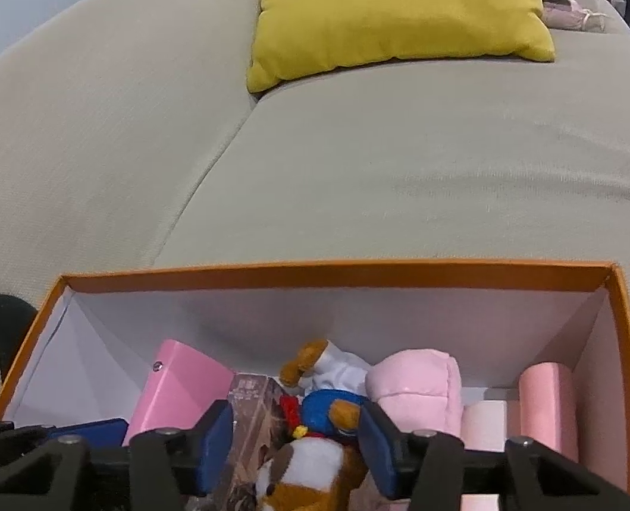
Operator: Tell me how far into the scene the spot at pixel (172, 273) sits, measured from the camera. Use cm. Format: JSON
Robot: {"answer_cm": 20.9}
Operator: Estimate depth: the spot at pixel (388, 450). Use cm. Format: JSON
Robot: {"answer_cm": 9.4}
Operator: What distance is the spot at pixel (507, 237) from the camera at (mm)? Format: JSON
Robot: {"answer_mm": 309}
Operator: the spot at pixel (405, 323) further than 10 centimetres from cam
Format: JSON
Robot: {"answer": true}
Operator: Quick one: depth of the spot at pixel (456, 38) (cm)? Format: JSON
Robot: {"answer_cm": 49.4}
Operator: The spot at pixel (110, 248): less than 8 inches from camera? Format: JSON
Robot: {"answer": false}
